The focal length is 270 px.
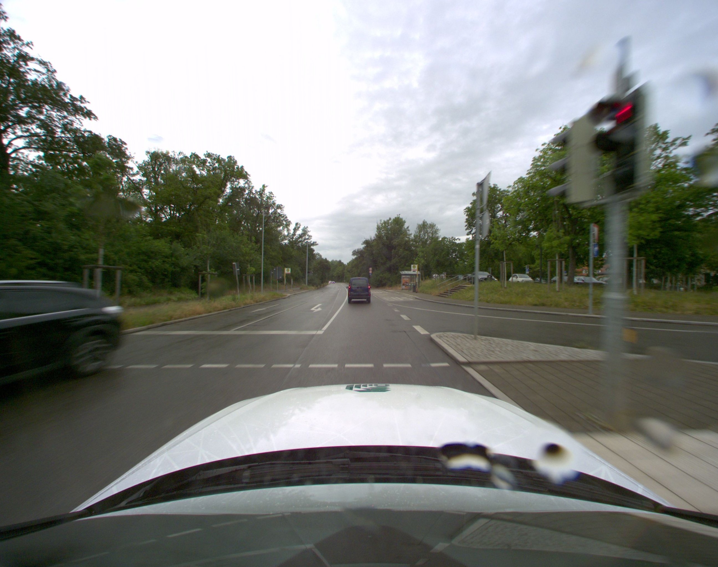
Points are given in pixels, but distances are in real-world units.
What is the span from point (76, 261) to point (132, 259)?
347 centimetres

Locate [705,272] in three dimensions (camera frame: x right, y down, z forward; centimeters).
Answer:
(4825, -138, 3796)

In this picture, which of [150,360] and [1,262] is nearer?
[150,360]

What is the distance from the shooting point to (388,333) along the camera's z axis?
25.3 ft

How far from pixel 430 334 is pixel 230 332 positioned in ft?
19.4

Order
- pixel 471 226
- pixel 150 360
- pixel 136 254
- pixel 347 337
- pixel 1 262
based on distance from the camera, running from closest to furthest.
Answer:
pixel 150 360, pixel 347 337, pixel 1 262, pixel 136 254, pixel 471 226

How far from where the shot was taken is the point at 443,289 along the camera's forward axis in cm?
2592

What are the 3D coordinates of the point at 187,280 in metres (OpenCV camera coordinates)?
(-16.59, -0.16, 25.18)

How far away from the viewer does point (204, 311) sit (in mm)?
12911

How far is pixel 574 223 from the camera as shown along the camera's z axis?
61.5 ft

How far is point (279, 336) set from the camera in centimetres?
749

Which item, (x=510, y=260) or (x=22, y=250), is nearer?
(x=22, y=250)

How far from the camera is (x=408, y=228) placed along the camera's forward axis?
61624 millimetres

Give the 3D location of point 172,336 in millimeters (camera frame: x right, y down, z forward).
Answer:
(-5479, 1543, 7700)

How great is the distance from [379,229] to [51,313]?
61220 mm

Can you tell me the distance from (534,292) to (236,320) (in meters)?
16.0

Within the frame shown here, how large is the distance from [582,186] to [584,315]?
10.5 metres

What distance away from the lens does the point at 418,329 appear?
819 cm

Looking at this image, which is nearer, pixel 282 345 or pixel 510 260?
pixel 282 345

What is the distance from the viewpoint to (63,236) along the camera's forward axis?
43.9 ft

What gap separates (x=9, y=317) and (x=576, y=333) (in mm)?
11188

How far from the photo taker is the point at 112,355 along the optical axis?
4.94 meters

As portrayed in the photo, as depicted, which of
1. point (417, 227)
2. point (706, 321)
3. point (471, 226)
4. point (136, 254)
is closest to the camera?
point (706, 321)
